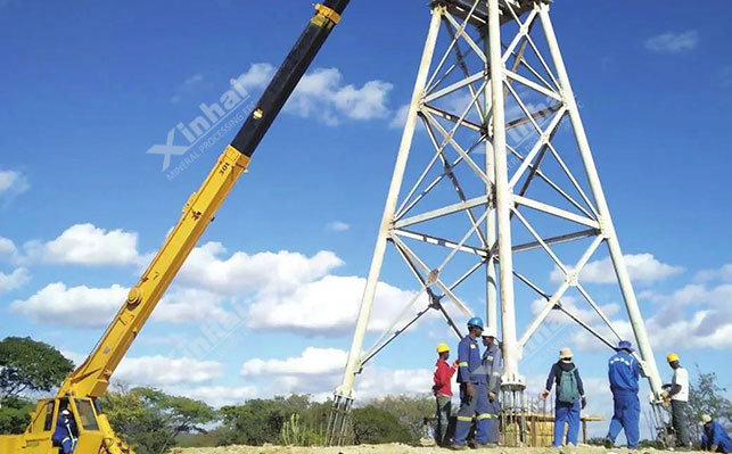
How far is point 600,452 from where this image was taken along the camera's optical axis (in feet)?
30.7

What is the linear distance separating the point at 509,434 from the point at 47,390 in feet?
119

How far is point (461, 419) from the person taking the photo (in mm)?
10758

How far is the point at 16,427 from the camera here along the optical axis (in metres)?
34.2

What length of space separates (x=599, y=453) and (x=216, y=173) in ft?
25.1

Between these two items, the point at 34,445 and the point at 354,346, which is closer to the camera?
the point at 34,445

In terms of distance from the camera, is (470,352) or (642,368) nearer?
(470,352)

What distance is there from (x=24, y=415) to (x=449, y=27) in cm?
2849

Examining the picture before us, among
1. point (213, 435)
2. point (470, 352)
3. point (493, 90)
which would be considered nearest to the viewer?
point (470, 352)

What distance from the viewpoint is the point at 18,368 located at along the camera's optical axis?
4153 cm

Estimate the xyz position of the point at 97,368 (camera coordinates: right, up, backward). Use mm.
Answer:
(-4425, -2325, -12414)

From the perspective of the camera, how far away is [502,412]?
11.8 m

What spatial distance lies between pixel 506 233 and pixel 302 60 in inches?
188

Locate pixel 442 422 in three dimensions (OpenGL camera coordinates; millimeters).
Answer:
(1195, -3069, -11812)

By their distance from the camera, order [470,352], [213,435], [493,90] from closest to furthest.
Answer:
[470,352] < [493,90] < [213,435]

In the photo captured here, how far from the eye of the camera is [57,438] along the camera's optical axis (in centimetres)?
1142

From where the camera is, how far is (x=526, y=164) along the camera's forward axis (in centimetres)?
1409

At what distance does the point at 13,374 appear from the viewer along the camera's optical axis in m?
42.2

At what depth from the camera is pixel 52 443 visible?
11.4 m

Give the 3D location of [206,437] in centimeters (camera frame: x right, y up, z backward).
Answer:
(-767, -1014, -3628)

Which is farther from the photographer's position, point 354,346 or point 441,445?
point 354,346

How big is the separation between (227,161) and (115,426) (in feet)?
105

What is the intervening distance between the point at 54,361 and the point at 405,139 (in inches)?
1333
